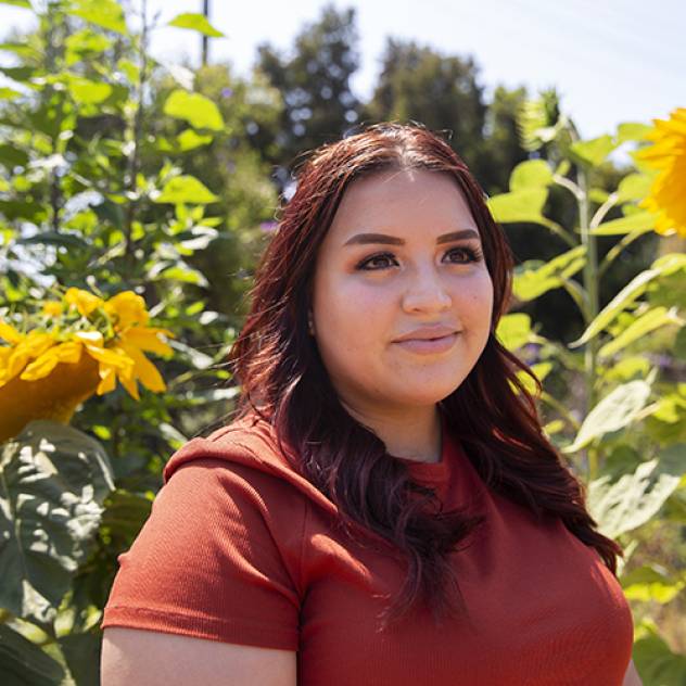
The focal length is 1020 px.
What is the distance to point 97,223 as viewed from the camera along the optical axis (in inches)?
87.3

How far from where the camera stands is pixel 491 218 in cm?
163

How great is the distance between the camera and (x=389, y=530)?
132 cm

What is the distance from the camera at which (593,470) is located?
7.52 feet

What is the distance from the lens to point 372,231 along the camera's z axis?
1.42 meters

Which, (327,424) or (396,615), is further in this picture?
(327,424)

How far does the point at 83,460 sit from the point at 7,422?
0.61 feet

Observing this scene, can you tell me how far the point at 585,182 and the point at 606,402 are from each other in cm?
59

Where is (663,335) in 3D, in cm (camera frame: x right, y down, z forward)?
(207, -5, 660)

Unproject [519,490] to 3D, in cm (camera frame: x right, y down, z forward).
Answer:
(28, 23, 162)

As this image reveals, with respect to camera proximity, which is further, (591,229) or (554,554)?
(591,229)

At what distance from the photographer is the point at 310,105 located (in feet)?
66.5

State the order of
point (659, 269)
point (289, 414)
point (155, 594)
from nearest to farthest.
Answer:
1. point (155, 594)
2. point (289, 414)
3. point (659, 269)

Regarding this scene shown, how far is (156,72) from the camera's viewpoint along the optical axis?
7.36 feet

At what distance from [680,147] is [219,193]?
5.64 metres

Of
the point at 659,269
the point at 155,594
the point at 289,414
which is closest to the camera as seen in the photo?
the point at 155,594

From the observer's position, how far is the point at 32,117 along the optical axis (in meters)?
2.08

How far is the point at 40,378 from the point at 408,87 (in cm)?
1854

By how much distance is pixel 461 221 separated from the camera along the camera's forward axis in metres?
1.48

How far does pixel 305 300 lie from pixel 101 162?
2.54ft

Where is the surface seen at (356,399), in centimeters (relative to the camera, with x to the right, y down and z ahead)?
(2, 8, 152)

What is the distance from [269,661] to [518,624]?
1.09ft
